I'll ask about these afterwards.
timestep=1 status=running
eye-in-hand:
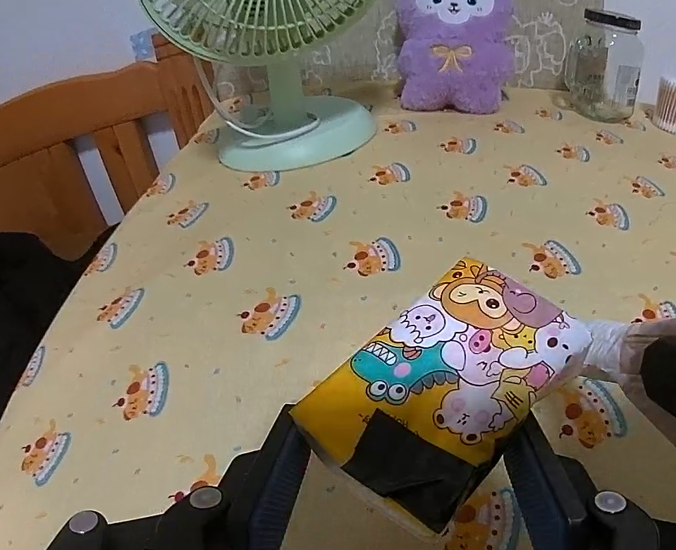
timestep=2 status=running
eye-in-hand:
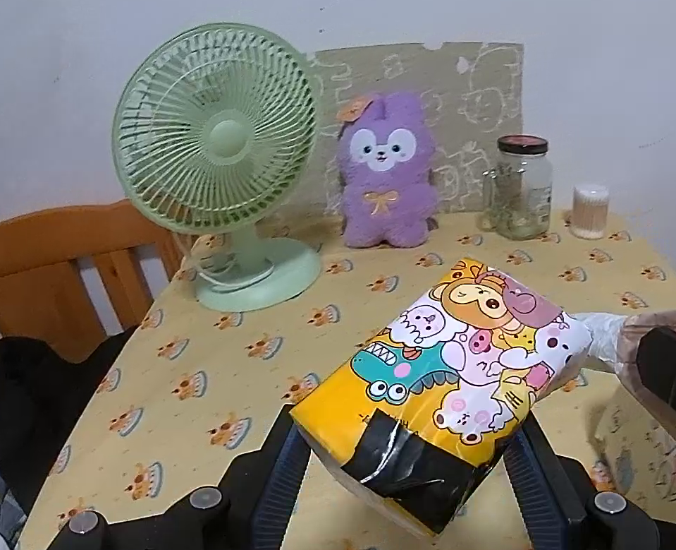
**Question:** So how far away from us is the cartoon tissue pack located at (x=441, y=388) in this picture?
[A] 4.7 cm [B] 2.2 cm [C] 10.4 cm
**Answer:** C

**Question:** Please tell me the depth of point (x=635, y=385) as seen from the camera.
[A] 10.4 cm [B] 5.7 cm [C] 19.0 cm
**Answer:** A

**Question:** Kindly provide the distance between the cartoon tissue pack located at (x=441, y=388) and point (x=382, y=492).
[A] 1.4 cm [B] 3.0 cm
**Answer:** B

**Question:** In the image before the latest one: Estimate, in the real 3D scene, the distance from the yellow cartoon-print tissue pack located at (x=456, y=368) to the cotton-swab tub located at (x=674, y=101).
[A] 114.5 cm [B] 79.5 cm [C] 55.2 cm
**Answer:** C

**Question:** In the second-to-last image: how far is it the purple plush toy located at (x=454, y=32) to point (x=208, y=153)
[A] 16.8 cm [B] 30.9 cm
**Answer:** B

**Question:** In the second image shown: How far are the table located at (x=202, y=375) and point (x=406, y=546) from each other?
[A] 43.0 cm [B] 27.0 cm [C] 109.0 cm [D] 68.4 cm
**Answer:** B

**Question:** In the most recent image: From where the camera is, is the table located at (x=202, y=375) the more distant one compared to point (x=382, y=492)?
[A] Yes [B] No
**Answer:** A

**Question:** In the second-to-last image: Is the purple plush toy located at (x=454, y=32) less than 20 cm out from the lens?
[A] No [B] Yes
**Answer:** A

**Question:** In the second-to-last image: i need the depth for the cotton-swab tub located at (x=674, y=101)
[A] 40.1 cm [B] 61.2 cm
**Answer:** A

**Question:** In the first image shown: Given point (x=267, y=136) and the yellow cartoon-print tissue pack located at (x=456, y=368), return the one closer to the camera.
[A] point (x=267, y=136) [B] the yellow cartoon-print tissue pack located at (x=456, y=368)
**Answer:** B

